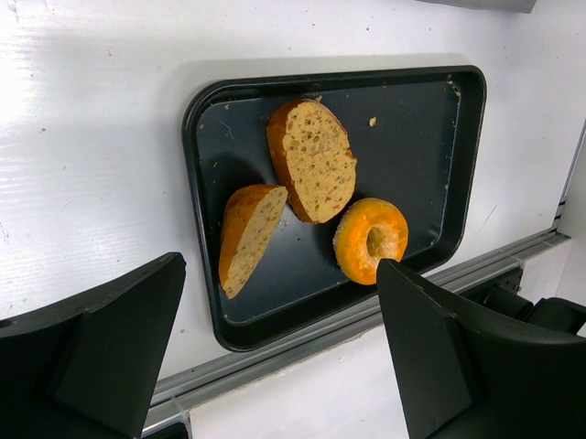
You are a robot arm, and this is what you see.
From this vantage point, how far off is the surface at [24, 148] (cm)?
21.6 centimetres
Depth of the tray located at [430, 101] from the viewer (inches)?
15.3 inches
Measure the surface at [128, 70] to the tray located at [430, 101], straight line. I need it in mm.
302 millimetres
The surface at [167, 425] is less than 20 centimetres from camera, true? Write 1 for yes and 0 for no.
0
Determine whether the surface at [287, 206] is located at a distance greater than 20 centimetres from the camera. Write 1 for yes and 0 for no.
1
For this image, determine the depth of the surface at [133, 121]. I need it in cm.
24.3 centimetres
